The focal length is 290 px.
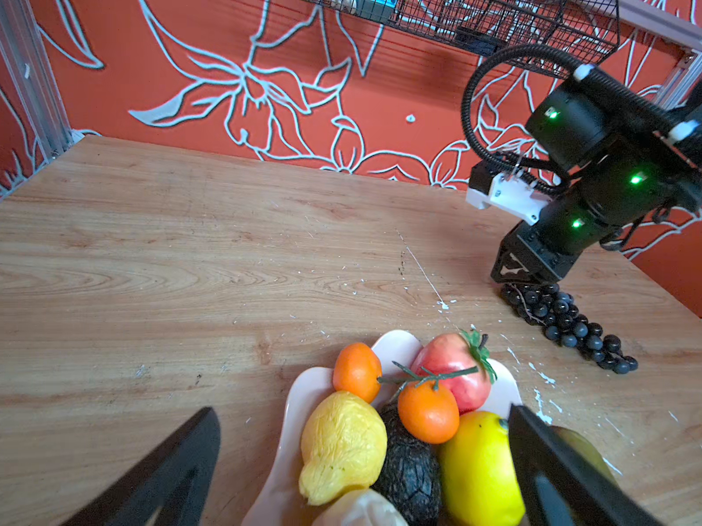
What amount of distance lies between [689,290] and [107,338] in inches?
39.71

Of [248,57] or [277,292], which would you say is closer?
[277,292]

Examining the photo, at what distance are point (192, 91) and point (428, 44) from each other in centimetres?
43.3

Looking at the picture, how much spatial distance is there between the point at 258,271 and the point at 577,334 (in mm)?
431

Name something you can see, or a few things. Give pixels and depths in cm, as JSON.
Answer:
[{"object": "pale pink fruit bowl", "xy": [394, 342], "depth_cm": 27.2}, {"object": "avocado", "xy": [410, 469], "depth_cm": 20.1}]

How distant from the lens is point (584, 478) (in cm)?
6.5

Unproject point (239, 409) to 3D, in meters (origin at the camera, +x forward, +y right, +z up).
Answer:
(0.266, -0.097, -0.119)

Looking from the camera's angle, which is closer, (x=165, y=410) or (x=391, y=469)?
(x=391, y=469)

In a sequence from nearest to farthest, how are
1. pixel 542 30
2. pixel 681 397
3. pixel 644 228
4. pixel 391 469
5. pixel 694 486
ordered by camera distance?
pixel 391 469, pixel 694 486, pixel 681 397, pixel 542 30, pixel 644 228

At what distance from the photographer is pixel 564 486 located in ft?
0.225

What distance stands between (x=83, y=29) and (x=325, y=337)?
1.864ft

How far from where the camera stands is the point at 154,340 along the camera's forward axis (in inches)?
11.60

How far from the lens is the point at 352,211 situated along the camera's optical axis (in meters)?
0.545

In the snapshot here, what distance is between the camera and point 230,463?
0.237m

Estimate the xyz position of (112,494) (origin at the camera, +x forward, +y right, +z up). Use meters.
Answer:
(0.064, -0.049, -0.044)

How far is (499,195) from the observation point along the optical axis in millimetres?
339

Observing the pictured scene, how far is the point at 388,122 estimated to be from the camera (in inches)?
23.73

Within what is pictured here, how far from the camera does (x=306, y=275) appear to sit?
40.1cm
